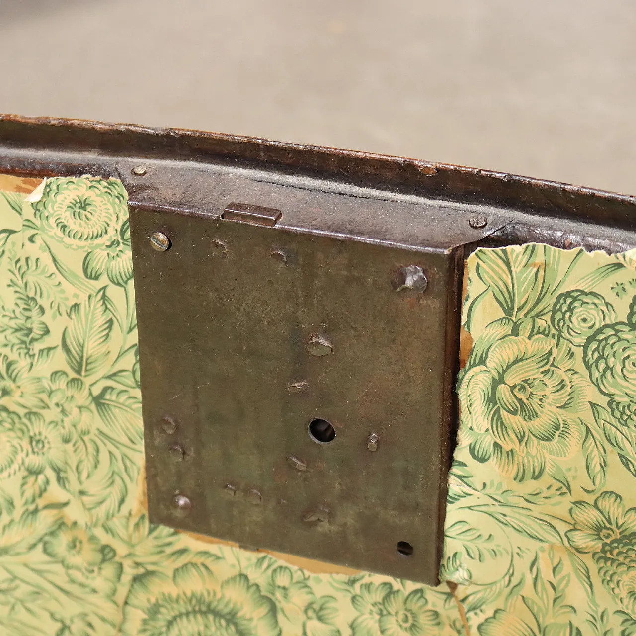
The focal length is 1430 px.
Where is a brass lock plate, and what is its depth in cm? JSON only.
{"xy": [299, 375], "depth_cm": 44.1}
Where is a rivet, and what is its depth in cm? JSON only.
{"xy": [409, 279], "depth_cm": 41.0}
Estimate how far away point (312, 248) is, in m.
0.41
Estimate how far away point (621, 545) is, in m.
0.45
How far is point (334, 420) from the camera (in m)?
0.45
